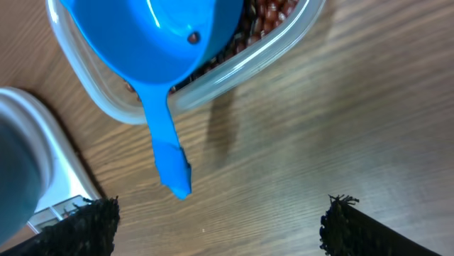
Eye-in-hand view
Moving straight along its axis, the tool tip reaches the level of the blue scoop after 0.09 meters.
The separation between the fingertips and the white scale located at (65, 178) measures 0.26 meters.
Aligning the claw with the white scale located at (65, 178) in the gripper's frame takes 0.19 meters to the left and 0.10 meters down.
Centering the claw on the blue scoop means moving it 0.06 meters to the left and 0.07 meters up.
